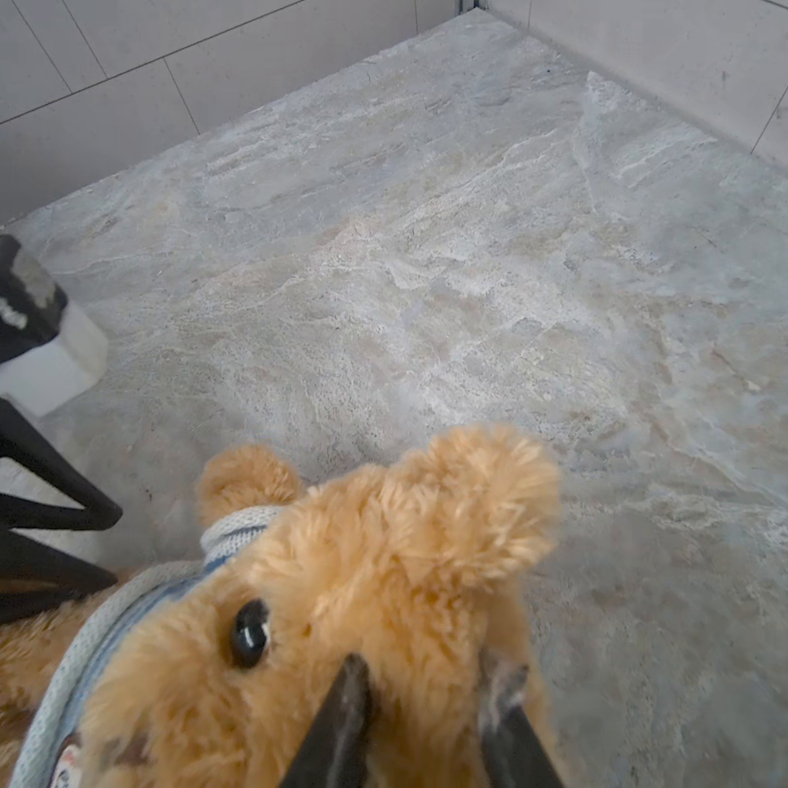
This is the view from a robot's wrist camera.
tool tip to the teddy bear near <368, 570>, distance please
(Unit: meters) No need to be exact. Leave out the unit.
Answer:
0.02
